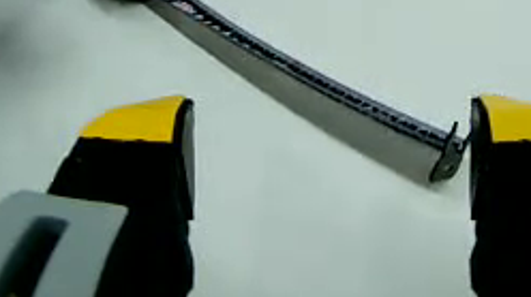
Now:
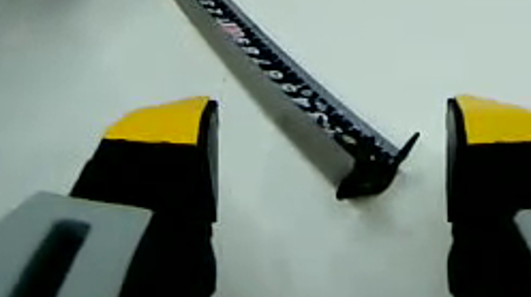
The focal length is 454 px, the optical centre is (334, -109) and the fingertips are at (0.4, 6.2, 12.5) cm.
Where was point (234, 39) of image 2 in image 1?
[276, 71]
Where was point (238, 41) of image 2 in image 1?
[276, 72]
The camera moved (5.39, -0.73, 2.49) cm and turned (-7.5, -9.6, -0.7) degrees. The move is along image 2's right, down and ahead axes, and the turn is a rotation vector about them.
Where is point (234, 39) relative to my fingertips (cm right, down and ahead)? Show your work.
Match in image 1: (276, 71)
Lens distortion: large, but it has little effect on this depth
Corrected for the turn = (276, 71) rotated by (7.5, 9.6, 0.7) degrees = (352, 4)
Disparity in x = 352 - 234 = 118 px
Pixels from centre = 352 - 334 = 18 px
Depth = (focal length × move right - pixels from centre × move ahead) / disparity = (454 × 5.39 - 18 × 2.49) / 118 = (2447.06 - 44.82) / 118 = 2402.24 / 118 = 20.4 cm
Right of the camera ≈ -4.8 cm
Down from the camera ≈ 7.0 cm
From the fingertips = (right, down, depth) - fingertips = (-4.8, 7.0, 20.4) - (0.4, 6.2, 12.5) = (-5.2, 0.8, 7.9) cm
Between the fingers? no
